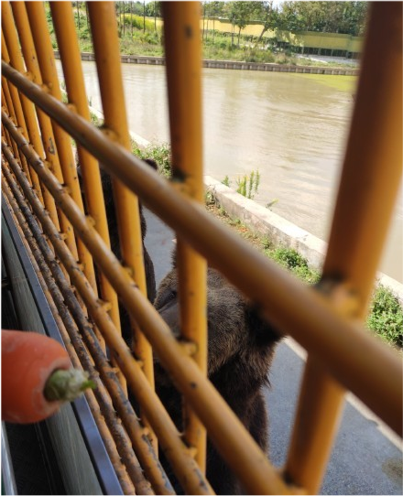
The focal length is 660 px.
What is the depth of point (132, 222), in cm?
334.0
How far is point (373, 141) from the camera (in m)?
3.085
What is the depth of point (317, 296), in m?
3.094
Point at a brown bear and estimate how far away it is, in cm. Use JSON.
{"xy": [116, 235], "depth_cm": 422.1}
